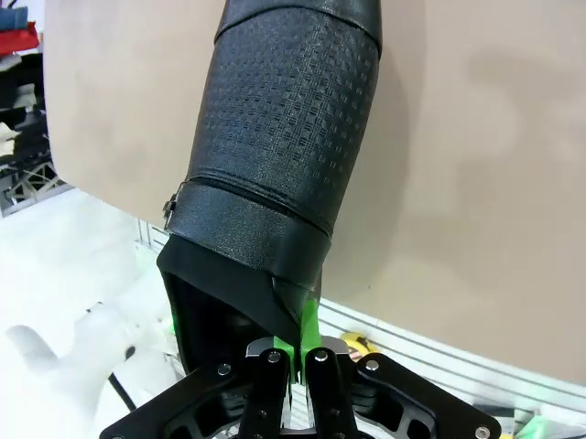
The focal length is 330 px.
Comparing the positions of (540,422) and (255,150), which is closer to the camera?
(255,150)

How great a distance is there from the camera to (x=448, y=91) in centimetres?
17.7

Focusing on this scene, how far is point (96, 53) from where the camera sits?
0.330m

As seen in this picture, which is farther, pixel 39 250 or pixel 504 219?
pixel 39 250

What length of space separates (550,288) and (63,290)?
170.1 cm

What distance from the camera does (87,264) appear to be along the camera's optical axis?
140.0 cm

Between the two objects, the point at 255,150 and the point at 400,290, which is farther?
the point at 400,290

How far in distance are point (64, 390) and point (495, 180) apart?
1.967 ft

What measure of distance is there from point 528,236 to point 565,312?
0.072m

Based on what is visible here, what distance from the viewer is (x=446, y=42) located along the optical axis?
0.165 metres

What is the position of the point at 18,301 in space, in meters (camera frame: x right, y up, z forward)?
(-1.245, -0.345, 1.103)

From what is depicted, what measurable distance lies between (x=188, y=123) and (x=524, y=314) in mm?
329

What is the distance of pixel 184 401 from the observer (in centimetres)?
8.3

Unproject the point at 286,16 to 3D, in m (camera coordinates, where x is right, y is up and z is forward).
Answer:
(-0.003, 0.080, 0.110)

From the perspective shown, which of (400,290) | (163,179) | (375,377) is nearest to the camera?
(375,377)

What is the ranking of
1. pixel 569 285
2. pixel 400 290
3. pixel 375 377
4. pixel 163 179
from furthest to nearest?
pixel 163 179
pixel 400 290
pixel 569 285
pixel 375 377

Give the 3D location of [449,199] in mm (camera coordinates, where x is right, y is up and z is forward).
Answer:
(102, 17, 203)

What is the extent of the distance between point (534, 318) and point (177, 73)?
369mm

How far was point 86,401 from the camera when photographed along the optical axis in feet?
1.343

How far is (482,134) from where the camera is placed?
176 millimetres

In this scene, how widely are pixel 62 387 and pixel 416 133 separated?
0.571 meters

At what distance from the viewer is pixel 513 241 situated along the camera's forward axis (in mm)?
188

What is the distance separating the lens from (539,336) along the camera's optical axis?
197 mm
